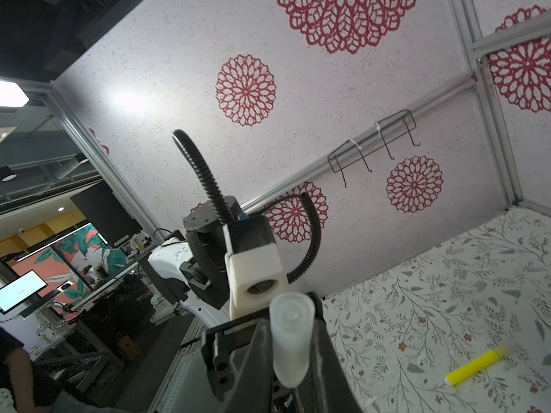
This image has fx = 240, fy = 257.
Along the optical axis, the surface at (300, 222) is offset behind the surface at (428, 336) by twenty-eight centimetres.
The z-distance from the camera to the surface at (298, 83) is sixty-four centimetres.
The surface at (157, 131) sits seventy-two centimetres from the camera.
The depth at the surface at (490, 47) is fifty centimetres.
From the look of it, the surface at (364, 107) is sixty-four centimetres from the camera.
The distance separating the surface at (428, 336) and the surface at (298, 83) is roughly sixty-five centimetres.
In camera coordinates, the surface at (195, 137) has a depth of seventy-one centimetres.
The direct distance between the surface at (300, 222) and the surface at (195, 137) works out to forty centimetres.
